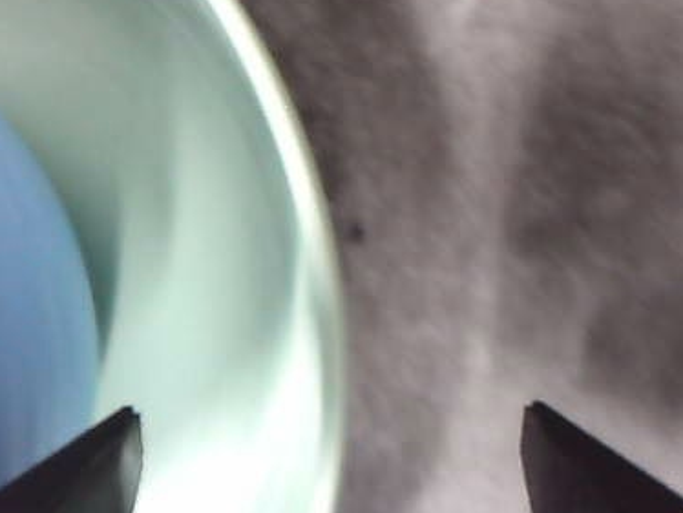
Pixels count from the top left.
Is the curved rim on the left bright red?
No, it's pale green.

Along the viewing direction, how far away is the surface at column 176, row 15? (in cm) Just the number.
15.8

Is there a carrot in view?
No, there's no carrot.

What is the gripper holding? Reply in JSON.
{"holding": null}

